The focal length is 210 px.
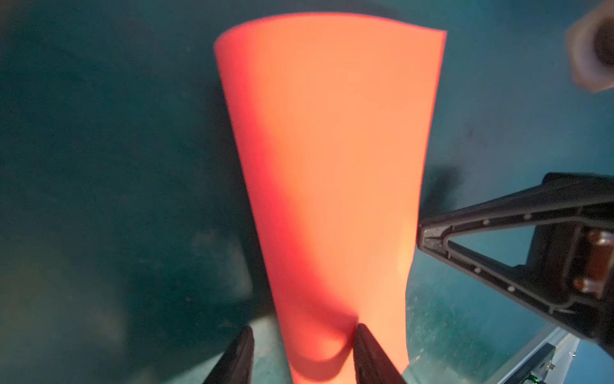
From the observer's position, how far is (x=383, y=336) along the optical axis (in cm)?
11.9

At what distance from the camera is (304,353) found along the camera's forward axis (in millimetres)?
90

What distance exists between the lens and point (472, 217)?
0.113 m

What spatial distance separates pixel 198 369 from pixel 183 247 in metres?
0.054

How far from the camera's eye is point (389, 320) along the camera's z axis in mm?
121

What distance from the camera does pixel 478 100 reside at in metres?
0.135

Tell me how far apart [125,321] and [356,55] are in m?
0.117

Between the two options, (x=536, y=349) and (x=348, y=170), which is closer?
(x=348, y=170)

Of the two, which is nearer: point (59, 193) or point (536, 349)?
point (59, 193)

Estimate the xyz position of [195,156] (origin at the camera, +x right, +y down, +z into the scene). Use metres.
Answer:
(-0.037, -0.015, 0.074)

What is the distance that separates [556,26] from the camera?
0.506 feet

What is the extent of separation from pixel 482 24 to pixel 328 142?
130 millimetres

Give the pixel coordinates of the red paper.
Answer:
[326,166]

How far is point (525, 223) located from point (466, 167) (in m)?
0.053

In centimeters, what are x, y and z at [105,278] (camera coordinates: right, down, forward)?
(-6.6, 2.3, 7.1)

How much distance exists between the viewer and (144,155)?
0.068 meters

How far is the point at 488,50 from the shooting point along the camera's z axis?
0.128 meters

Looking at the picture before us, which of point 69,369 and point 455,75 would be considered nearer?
point 69,369
